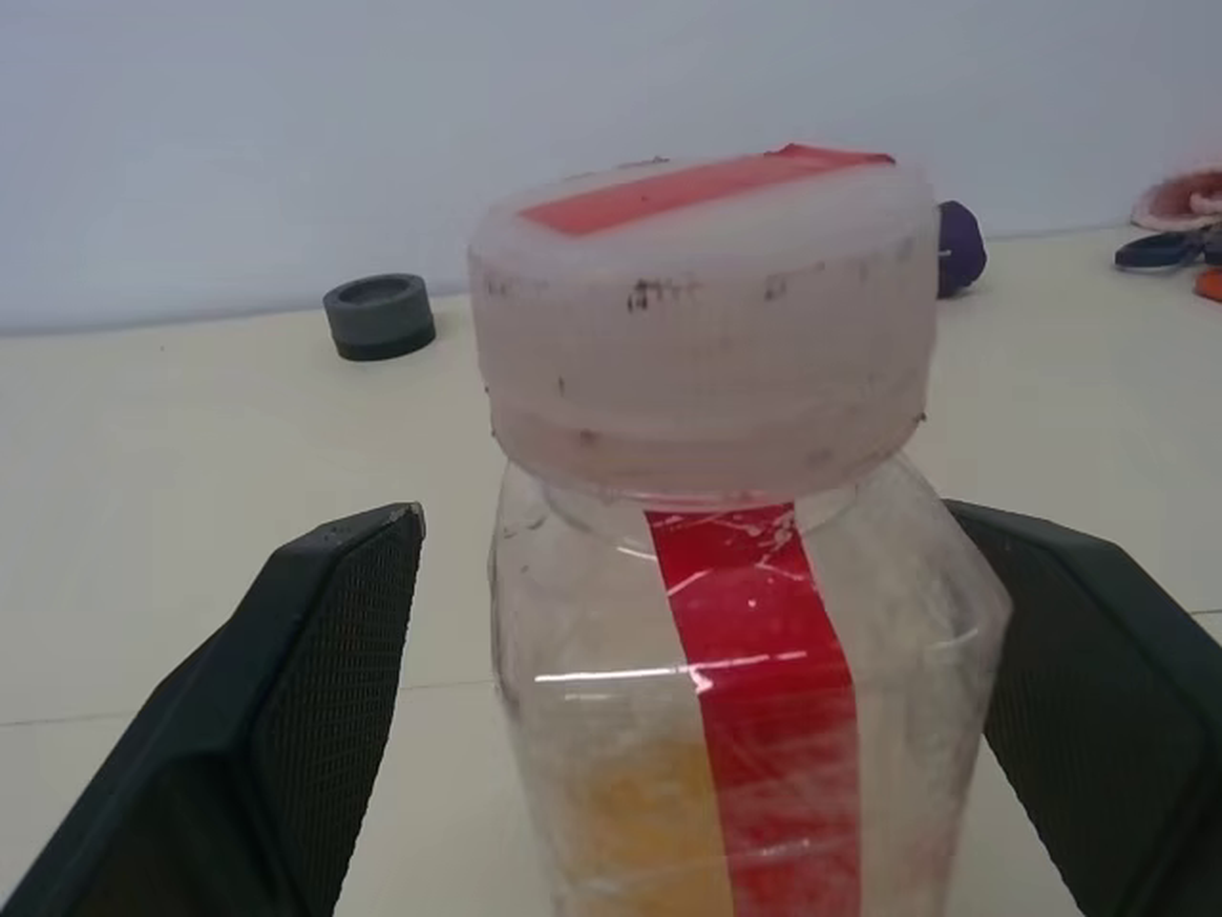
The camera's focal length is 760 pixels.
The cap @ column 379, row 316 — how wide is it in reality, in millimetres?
Around 63 millimetres across.
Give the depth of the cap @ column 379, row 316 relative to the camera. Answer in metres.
0.462 metres or so.
